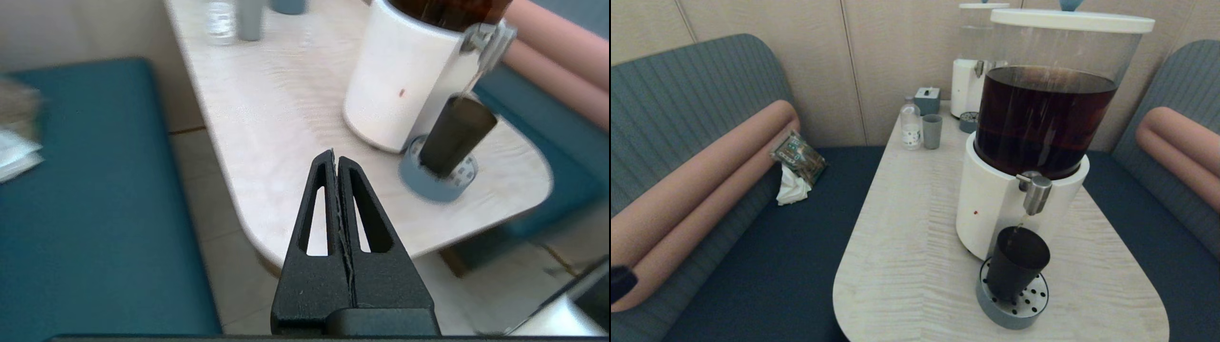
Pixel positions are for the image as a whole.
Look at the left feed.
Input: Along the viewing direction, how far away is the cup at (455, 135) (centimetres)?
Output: 44.6 cm.
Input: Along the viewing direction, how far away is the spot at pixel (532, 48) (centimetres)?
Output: 110.6 cm.
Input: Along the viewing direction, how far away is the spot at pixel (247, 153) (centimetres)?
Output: 54.9 cm.
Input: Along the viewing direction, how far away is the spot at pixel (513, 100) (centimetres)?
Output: 130.8 cm.
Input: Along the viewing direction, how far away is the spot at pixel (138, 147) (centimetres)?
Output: 88.7 cm.
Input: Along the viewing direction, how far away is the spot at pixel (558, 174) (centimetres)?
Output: 110.8 cm.
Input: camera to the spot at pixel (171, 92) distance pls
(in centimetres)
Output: 141.9 cm.
